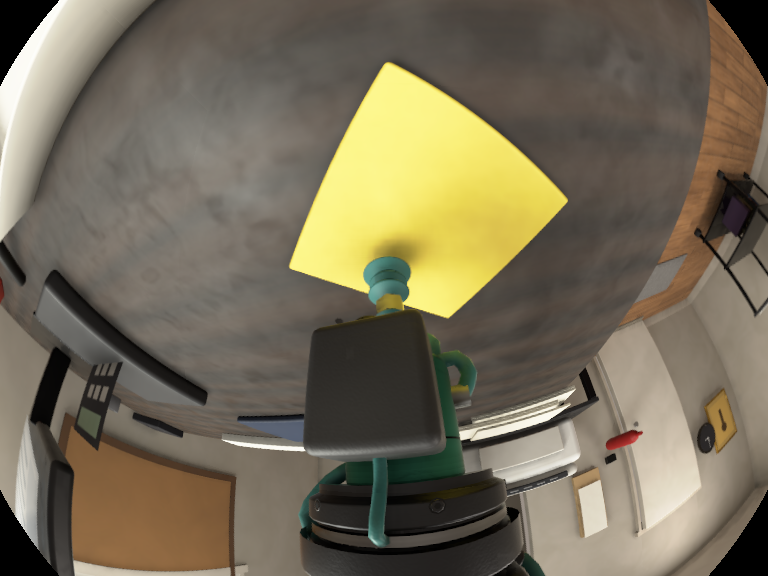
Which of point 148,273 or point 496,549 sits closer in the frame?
point 496,549

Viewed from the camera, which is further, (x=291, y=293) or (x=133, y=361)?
(x=133, y=361)

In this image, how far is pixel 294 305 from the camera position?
180 mm

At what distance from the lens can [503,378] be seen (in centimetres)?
32.3

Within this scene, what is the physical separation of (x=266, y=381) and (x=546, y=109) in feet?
1.176

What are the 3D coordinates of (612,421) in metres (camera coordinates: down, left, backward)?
(1.220, -2.089, -1.513)

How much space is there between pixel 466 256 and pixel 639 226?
161 mm

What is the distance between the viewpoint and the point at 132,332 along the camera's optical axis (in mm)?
205

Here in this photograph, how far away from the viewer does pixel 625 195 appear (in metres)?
0.116

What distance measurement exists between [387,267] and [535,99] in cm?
11.0

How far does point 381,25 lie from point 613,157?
143 mm

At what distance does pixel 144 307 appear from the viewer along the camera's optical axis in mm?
174

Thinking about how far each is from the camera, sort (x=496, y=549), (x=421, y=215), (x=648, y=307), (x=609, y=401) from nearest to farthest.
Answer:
(x=496, y=549) < (x=421, y=215) < (x=609, y=401) < (x=648, y=307)

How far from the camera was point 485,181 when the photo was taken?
0.365 feet

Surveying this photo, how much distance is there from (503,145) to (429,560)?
0.471 feet

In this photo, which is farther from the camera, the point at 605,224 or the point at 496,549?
the point at 605,224

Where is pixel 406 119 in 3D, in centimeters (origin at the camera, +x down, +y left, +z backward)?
(-6.8, -0.9, -9.0)

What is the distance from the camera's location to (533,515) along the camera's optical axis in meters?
1.290

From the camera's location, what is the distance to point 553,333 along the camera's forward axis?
0.241 m

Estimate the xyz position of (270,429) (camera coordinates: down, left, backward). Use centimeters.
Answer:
(29.1, 23.3, -44.8)

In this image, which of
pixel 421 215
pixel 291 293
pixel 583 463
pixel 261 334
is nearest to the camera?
pixel 421 215

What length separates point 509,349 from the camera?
10.06 inches

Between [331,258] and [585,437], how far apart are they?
8.673 ft
